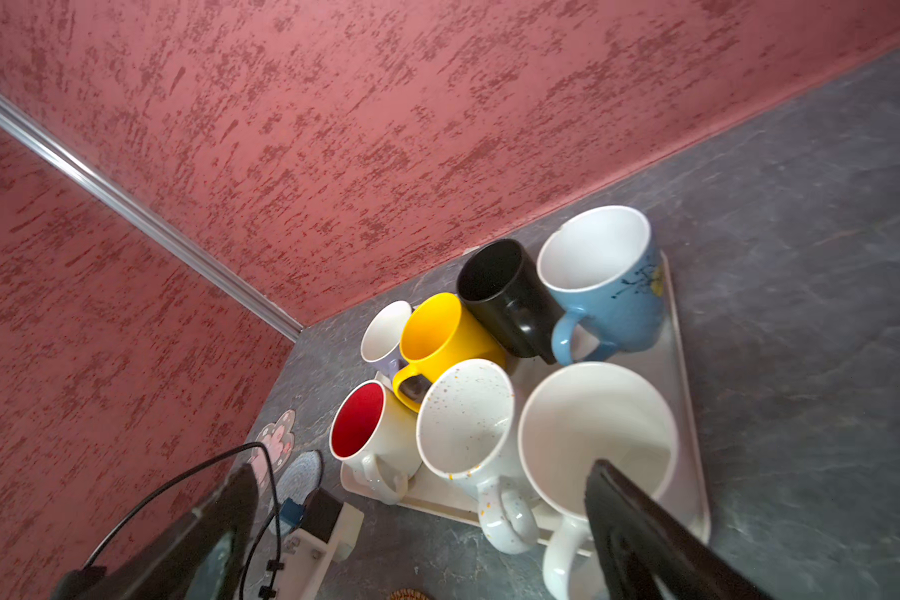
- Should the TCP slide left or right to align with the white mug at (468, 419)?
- I'm going with right.
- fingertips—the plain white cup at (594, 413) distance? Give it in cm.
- About 18.5 centimeters straight-line.
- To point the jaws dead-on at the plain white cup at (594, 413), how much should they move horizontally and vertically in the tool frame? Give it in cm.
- Shift 12.4 centimeters to the right and 8.6 centimeters down.
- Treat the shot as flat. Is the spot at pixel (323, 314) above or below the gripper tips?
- In the shot, the spot at pixel (323, 314) is above the gripper tips.
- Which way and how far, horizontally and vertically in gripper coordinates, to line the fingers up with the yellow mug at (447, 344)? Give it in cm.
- To center the yellow mug at (447, 344) on the tool axis, the gripper moves 3.2 centimeters to the right and 9.7 centimeters down.
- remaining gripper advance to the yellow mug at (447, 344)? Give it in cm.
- Around 20.0 centimeters forward.
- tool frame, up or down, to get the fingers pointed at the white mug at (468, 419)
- To aim directly at the white mug at (468, 419), the end effector must shift, in its own frame, down.
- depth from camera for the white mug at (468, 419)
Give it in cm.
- 31.7 centimeters from the camera.
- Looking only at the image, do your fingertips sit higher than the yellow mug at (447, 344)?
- No.
